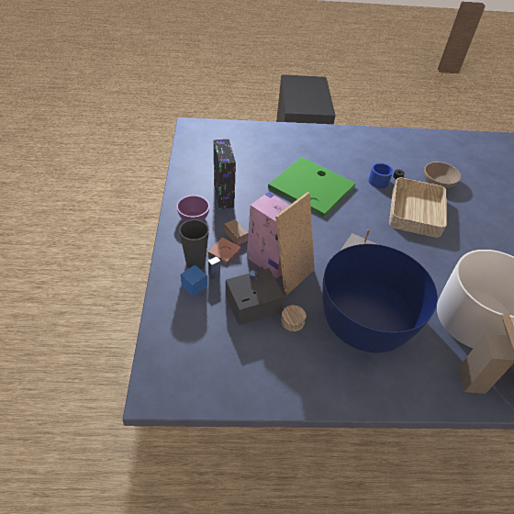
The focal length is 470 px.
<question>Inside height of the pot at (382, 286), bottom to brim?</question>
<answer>Roughly 10.4 cm</answer>
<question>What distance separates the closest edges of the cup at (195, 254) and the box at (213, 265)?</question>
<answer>Roughly 2.0 cm</answer>
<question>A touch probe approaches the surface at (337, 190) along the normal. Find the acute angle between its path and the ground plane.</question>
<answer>Roughly 90 deg</answer>
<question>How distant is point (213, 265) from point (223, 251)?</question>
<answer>Roughly 9.6 cm</answer>
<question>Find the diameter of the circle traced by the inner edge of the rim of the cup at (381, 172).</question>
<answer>Roughly 5.2 cm</answer>
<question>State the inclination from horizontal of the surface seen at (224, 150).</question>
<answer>Roughly 0 deg</answer>
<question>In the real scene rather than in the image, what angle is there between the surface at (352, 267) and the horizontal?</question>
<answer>Roughly 78 deg</answer>
